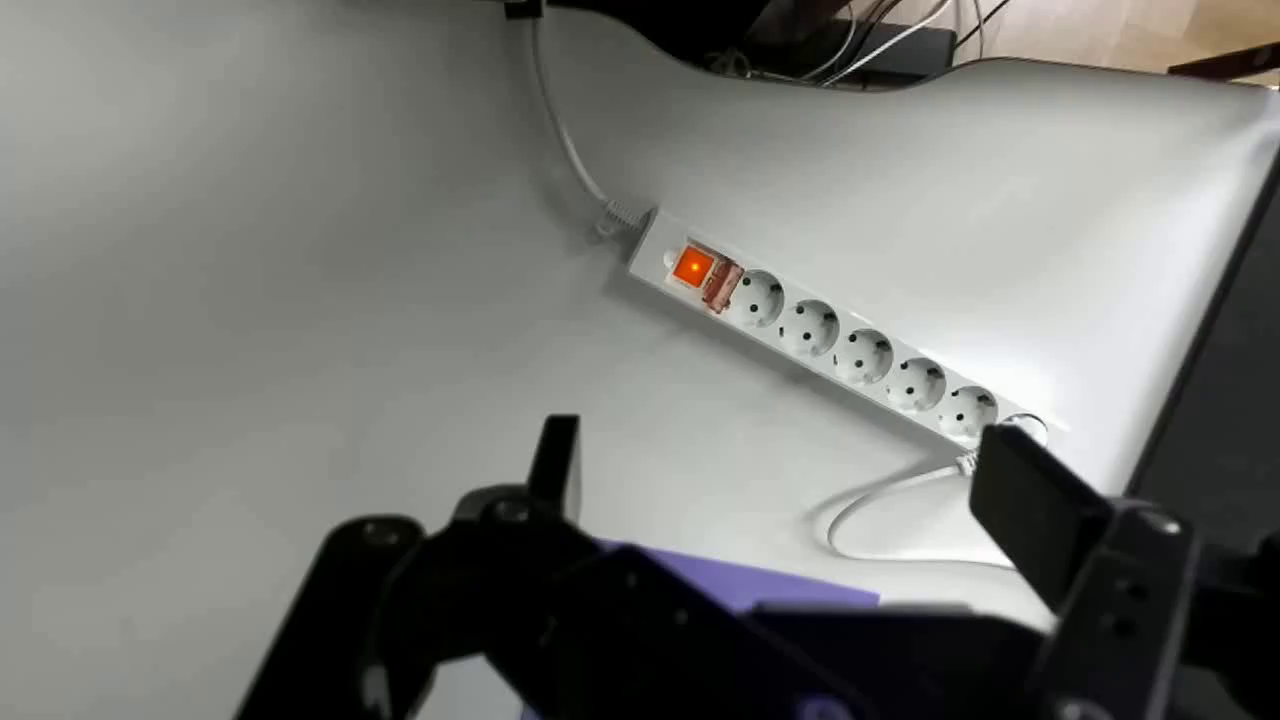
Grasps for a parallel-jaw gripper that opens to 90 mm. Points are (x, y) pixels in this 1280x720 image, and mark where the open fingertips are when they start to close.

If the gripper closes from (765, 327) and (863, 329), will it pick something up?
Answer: No

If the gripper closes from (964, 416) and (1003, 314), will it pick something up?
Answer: No

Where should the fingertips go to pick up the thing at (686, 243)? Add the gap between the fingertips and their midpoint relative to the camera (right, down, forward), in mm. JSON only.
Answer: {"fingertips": [[789, 370], [840, 285]], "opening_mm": 69, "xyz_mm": [120, -25, 513]}

